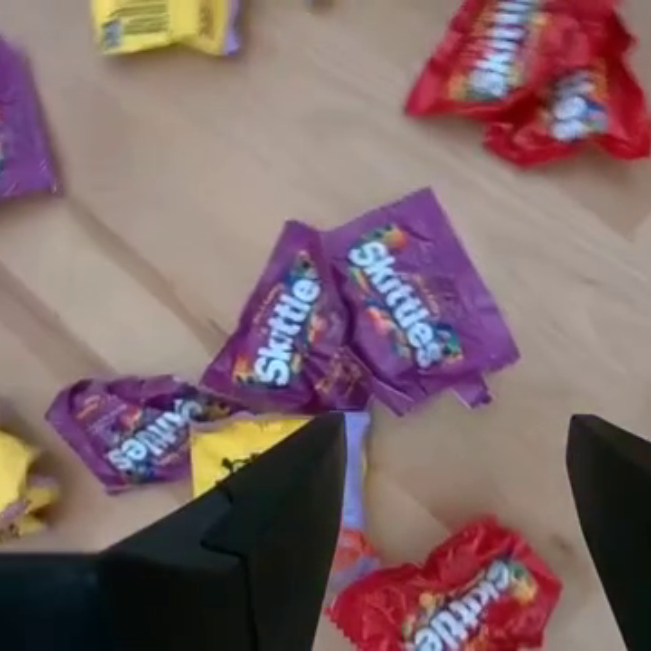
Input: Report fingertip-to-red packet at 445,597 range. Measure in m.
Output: 0.145
